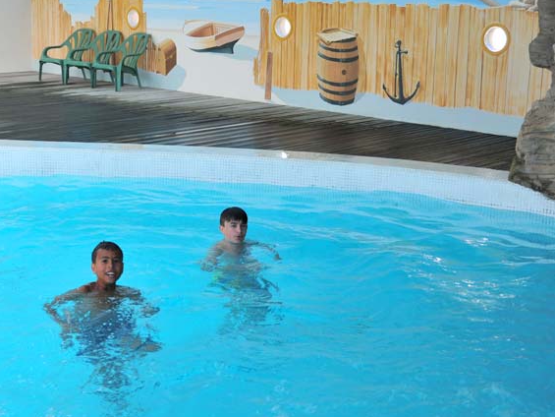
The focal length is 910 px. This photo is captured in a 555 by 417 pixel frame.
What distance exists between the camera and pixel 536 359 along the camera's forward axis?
14.1 feet

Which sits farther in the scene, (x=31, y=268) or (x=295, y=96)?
(x=295, y=96)

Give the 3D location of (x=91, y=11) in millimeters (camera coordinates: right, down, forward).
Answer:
(-2668, -2831, 12966)

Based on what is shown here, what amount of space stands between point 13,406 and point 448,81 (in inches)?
259

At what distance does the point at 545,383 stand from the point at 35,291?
9.03 feet

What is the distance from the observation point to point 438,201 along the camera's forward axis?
689 centimetres

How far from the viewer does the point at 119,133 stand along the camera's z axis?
27.7 feet

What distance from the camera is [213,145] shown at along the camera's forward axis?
26.0 feet

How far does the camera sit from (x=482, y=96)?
9037 millimetres

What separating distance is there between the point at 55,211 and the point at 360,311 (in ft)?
9.06

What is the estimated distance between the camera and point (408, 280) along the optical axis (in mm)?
5384

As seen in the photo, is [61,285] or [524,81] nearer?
[61,285]

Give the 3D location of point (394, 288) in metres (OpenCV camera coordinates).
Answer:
(0.67, 0.46, 5.24)

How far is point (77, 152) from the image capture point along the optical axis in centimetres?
743

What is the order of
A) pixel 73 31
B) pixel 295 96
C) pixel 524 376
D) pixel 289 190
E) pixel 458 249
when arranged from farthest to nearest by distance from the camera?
pixel 73 31
pixel 295 96
pixel 289 190
pixel 458 249
pixel 524 376

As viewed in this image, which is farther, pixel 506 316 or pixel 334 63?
pixel 334 63

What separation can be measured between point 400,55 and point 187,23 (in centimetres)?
329

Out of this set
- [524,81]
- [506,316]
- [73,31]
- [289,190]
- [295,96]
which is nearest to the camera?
[506,316]

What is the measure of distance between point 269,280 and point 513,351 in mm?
1470

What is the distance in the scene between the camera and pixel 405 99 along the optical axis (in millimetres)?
9660

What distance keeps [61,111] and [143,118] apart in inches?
41.3

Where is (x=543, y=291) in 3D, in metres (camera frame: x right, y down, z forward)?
(1.51, 0.47, 5.25)

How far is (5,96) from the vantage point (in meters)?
11.1
